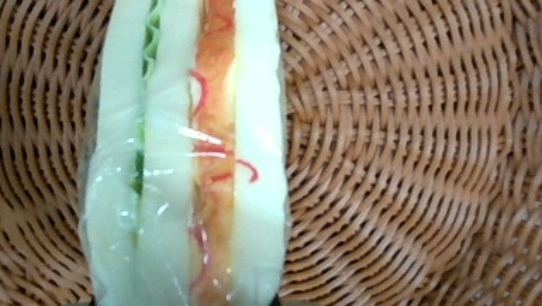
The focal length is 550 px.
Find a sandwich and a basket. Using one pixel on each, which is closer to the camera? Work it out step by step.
Sandwich: pixel (186, 207), depth ≈ 12.9 cm
Basket: pixel (475, 81), depth ≈ 20.4 cm
Compare the depths: 12.9 < 20.4
Closer to the camera: sandwich
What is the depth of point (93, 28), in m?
0.20
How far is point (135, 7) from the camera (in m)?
0.17
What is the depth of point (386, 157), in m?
0.21
